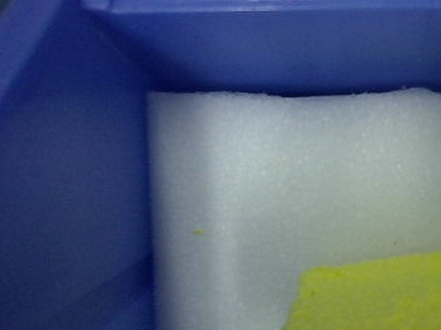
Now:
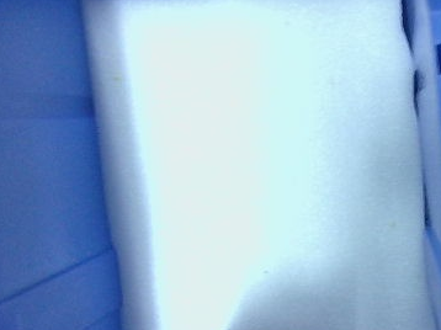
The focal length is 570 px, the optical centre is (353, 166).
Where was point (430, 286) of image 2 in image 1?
out of view
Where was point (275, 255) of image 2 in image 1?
out of view
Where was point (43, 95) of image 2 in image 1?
[85, 295]
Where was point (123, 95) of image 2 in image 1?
[209, 258]
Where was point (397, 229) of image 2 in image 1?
out of view
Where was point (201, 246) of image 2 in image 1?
out of view
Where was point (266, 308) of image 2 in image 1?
out of view
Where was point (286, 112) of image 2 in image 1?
out of view
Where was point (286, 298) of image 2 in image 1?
out of view
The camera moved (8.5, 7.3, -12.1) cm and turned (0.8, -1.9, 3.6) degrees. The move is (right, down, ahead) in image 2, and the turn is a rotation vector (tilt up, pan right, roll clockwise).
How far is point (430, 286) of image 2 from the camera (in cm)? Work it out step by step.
In image 1: out of view, so can't triangulate
Depth ≈ 29.1 cm
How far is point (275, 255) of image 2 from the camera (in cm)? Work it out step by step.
In image 1: out of view, so can't triangulate
Depth ≈ 30.5 cm
